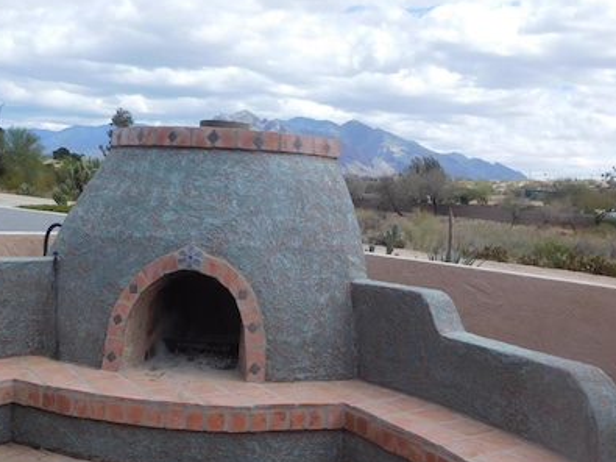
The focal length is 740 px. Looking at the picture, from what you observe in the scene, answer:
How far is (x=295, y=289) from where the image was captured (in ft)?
16.8

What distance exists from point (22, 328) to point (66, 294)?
432 mm

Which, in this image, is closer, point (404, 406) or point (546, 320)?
point (404, 406)

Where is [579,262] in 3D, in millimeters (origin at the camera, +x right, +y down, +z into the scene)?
(6448, 766, 17501)

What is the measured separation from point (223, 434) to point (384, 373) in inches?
48.5

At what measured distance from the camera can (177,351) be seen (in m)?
5.86

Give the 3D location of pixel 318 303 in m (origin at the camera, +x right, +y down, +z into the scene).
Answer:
(0.08, 0.51, 5.19)

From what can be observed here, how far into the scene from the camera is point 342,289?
5307mm

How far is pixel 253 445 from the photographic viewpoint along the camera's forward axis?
466 centimetres

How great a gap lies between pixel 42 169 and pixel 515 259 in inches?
981

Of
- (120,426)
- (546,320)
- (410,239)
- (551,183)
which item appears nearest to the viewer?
(120,426)

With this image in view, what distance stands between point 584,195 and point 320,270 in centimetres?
3282

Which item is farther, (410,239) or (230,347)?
(410,239)

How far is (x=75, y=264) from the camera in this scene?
211 inches

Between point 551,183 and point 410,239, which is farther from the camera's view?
point 551,183

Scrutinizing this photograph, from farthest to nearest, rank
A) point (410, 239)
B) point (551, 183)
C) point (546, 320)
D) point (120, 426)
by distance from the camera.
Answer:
point (551, 183) → point (410, 239) → point (546, 320) → point (120, 426)

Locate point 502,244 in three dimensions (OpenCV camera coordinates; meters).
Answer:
(5.38, 0.37, 20.32)

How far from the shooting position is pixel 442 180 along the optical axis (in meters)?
37.5

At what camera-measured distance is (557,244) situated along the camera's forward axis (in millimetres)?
19831

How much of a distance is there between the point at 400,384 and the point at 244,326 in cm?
114

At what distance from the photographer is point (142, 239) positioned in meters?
5.09

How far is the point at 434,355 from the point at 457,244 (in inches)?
558

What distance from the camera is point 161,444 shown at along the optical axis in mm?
4641
